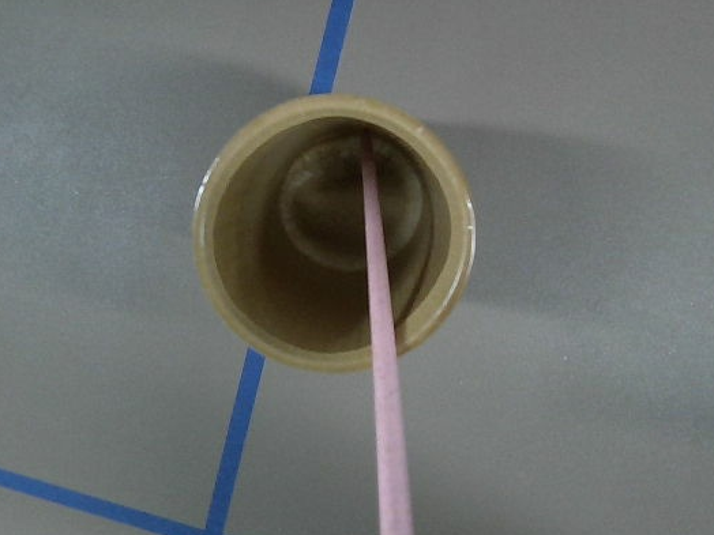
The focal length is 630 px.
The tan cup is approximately 8.1 cm in width.
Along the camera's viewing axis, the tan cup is 18.8 cm out.
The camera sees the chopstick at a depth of 15.8 cm.
